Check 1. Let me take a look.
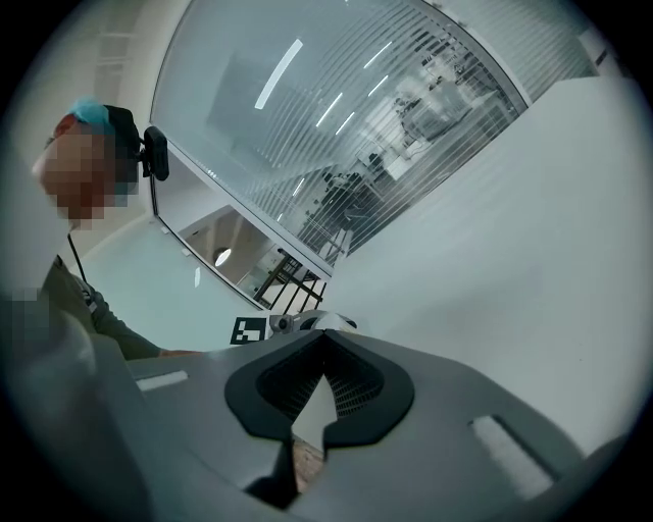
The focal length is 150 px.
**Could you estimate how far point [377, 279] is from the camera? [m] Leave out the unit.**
0.398

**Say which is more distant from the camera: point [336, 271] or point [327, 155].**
point [336, 271]

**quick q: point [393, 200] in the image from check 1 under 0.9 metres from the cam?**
Yes.

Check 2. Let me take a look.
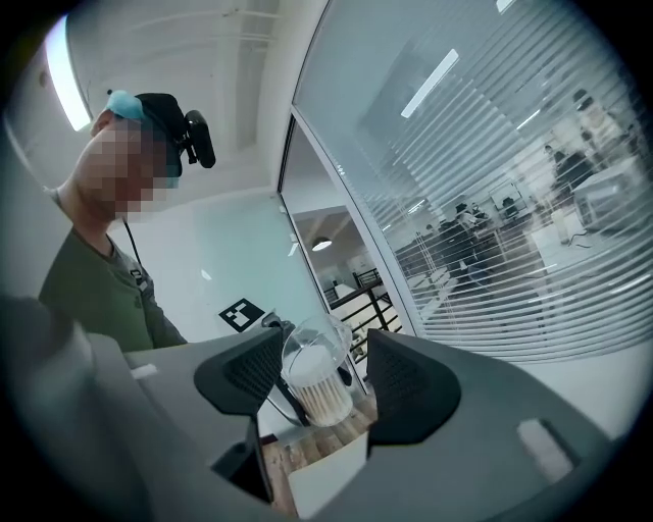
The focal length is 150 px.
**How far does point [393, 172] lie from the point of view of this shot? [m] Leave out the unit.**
0.450

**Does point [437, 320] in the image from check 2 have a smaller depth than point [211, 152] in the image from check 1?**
Yes.

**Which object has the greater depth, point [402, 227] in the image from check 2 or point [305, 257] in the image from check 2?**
point [305, 257] in the image from check 2

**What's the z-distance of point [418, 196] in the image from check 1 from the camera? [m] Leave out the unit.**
0.450

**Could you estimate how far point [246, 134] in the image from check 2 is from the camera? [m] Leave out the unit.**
1.609

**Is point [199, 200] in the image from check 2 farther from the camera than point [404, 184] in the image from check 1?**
Yes.

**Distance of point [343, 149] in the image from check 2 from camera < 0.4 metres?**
No.

